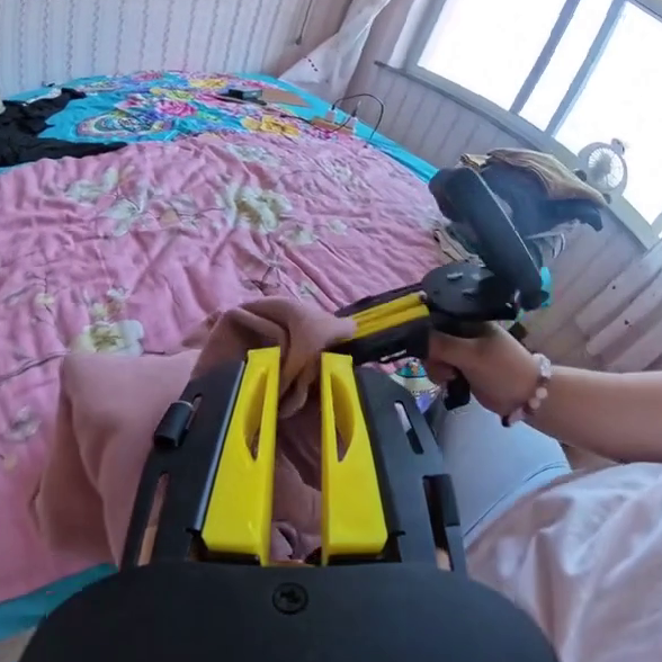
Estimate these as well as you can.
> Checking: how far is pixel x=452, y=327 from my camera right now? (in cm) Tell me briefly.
Relative to the camera, pixel x=452, y=327 sits at a depth of 20.3 cm.
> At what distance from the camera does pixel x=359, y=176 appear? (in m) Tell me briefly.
From the viewpoint of this photo, pixel x=359, y=176 is 0.898 m away.
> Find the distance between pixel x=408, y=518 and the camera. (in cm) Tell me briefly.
The camera is separated from pixel x=408, y=518 by 6.3 cm.
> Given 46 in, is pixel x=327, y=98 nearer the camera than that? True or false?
false
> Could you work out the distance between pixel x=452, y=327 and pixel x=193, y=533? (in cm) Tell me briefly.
Measured in 3D, the distance from pixel x=452, y=327 to pixel x=193, y=533 is 19.0 cm.
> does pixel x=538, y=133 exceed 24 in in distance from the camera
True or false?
true
